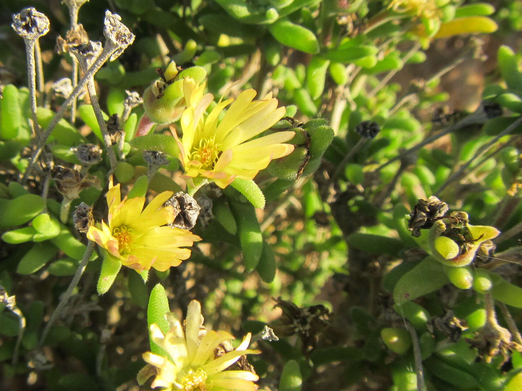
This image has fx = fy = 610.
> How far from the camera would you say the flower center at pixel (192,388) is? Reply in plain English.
The flower center at pixel (192,388) sits 3.8 inches from the camera.
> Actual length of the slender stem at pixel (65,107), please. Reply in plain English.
At full length, the slender stem at pixel (65,107) measures close to 1.0 inches.
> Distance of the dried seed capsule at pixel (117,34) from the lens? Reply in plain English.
The photo places the dried seed capsule at pixel (117,34) at a depth of 3.7 inches.
